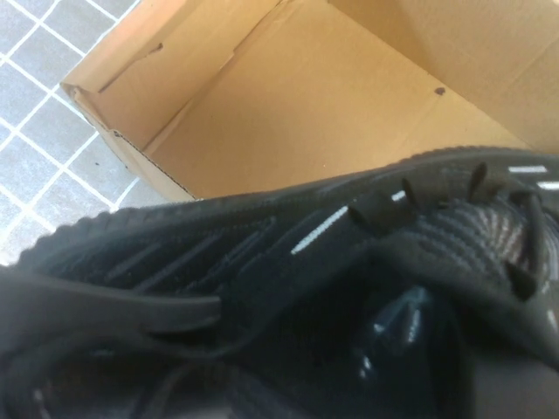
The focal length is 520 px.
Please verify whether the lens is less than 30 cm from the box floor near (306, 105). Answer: no
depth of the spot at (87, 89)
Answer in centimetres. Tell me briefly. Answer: About 27.3 cm.
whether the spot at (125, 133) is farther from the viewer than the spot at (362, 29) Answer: no
